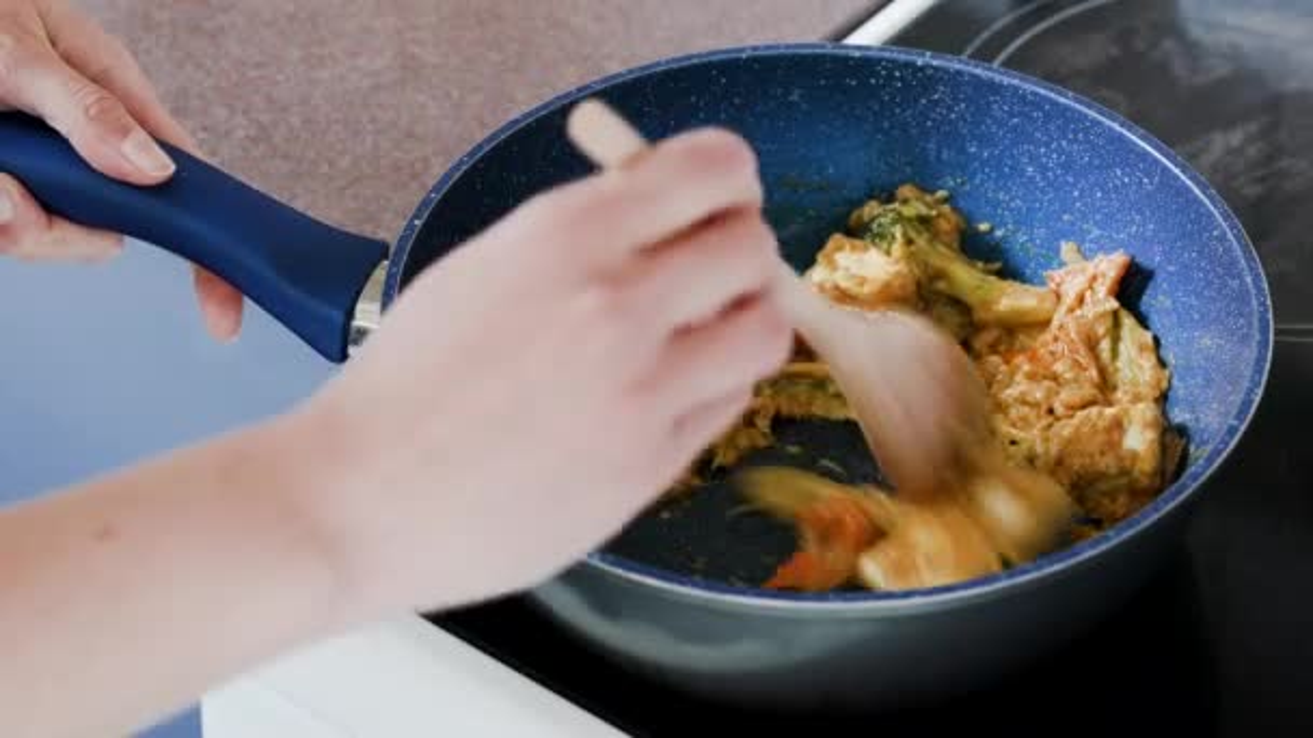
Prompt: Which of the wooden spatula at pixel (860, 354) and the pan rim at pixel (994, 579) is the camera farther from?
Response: wooden spatula

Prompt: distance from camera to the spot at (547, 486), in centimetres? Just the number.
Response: 56.2

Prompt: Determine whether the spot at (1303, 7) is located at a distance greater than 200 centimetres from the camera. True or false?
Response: false

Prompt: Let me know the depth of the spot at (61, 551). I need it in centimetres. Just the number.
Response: 55.9

